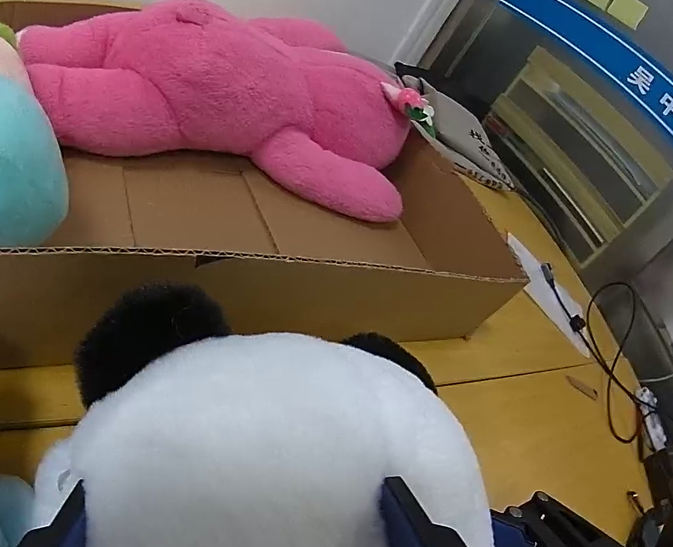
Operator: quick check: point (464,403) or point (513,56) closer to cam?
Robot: point (464,403)
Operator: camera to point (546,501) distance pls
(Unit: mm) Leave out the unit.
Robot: 178
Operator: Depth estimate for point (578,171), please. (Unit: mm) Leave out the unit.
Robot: 799
